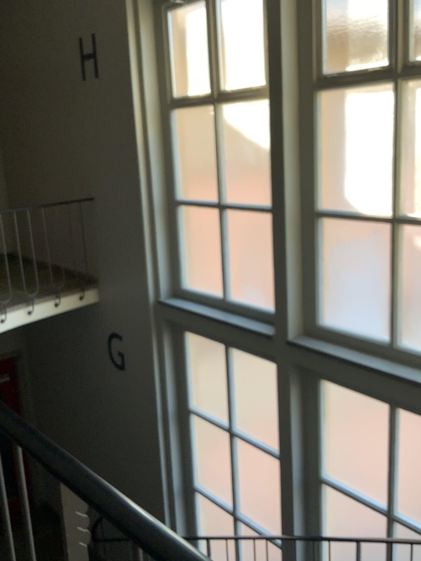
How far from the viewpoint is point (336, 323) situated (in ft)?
13.6

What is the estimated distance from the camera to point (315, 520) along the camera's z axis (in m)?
4.46

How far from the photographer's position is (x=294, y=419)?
4.39 m

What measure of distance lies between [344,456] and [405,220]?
2010 millimetres

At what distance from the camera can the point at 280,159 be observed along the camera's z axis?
12.8 feet

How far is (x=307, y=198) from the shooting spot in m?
3.94

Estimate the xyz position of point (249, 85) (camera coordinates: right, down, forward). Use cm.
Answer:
(29, -149, 430)

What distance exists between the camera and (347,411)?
14.6 feet

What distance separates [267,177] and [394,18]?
138 centimetres

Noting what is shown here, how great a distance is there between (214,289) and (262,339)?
67 centimetres

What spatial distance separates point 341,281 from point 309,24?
1.76 meters

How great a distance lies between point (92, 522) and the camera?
3.46 feet

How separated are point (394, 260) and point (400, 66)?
1.15 metres

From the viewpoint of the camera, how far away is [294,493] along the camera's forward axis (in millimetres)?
4481

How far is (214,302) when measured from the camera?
4.87 metres

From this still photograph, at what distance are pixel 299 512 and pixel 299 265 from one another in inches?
77.1

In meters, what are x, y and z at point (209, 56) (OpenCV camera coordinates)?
(-0.01, -1.78, 4.47)

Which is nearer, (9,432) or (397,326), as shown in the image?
(9,432)

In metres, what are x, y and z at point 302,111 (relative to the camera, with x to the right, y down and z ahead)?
(0.61, -1.13, 3.78)
